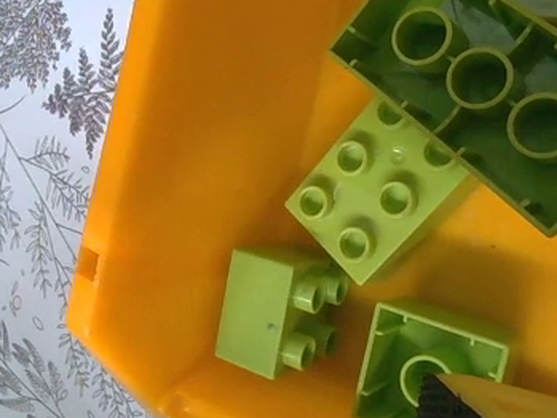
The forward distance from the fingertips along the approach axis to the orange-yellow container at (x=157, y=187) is 0.063m.
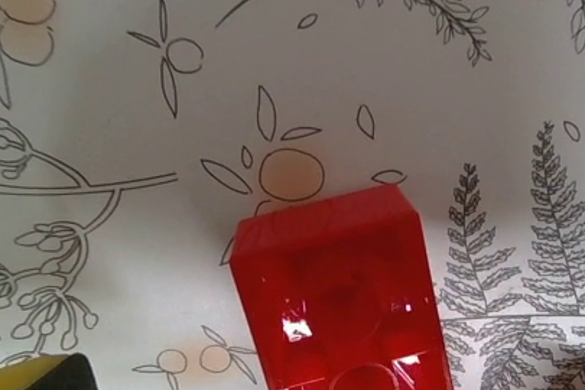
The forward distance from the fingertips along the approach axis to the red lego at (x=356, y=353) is 0.005m.
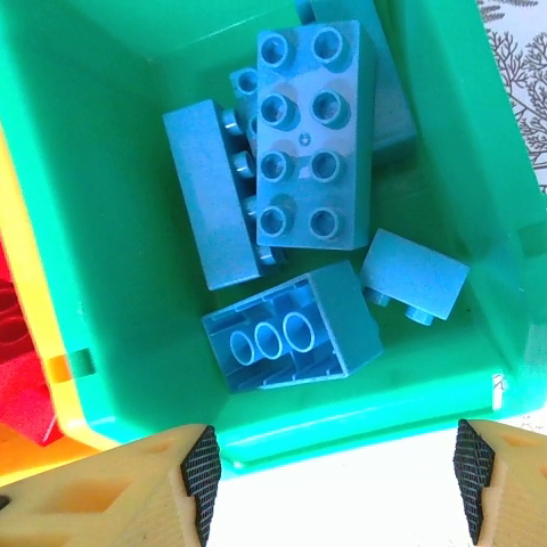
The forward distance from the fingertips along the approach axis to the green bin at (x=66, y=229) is 0.038m.
